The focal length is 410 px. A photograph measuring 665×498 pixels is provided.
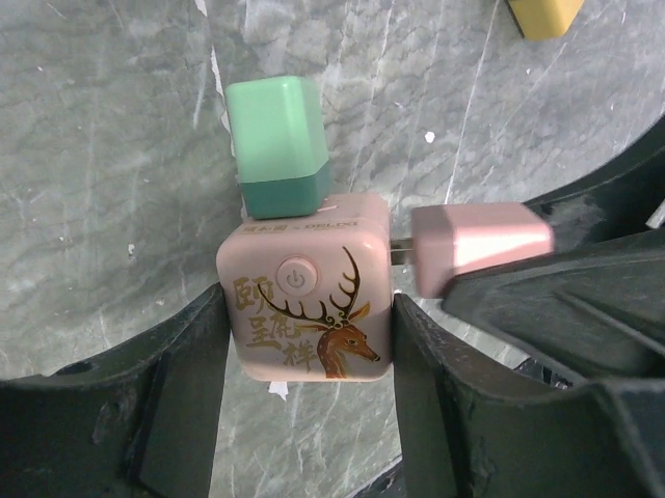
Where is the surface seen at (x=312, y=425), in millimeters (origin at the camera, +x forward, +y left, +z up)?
(239, 11, -103)

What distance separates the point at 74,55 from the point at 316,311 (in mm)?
115

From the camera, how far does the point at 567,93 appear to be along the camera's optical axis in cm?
30.0

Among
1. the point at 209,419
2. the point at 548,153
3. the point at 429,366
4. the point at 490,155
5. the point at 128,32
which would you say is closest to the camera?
the point at 429,366

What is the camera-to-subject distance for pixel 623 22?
1.045ft

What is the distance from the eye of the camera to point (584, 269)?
12.5cm

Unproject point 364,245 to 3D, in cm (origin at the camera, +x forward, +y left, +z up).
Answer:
(12.4, -1.0, 0.2)

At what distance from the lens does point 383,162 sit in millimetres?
216

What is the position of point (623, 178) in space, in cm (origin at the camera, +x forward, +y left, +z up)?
(16.2, -11.8, 2.9)

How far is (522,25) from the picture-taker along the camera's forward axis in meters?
0.244

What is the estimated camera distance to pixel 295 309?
132 mm

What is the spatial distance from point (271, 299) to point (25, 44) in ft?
0.358

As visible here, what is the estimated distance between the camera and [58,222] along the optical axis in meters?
0.141

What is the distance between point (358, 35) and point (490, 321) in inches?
5.52

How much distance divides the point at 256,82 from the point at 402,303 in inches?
3.34

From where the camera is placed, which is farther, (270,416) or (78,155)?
(270,416)

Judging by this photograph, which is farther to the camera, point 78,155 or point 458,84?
point 458,84

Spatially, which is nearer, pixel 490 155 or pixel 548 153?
pixel 490 155

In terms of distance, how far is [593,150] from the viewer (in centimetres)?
34.6

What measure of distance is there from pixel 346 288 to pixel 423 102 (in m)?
0.140

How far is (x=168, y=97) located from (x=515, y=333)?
15.0cm

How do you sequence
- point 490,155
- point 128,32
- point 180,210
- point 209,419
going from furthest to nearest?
point 490,155 > point 180,210 > point 128,32 > point 209,419

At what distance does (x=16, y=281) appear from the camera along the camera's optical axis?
5.44 inches
